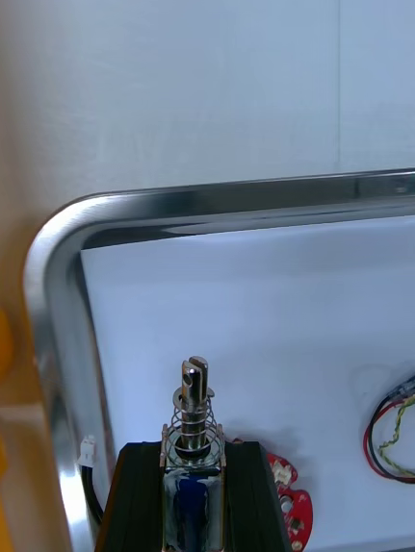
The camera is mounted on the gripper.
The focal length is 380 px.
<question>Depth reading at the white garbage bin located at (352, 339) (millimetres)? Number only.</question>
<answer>not visible</answer>
